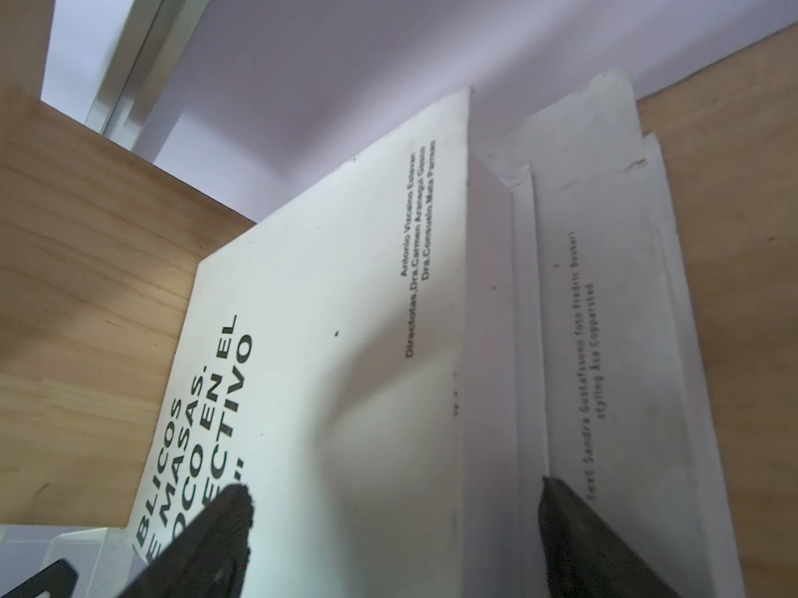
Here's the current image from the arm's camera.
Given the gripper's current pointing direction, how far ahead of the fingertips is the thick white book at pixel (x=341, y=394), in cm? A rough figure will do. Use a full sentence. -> Projected onto the approach axis, the distance from the fingertips to the thick white book at pixel (x=341, y=394) comes to 3 centimeters.
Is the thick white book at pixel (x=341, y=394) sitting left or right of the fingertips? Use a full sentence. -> Measured against the claw, the thick white book at pixel (x=341, y=394) lies left.
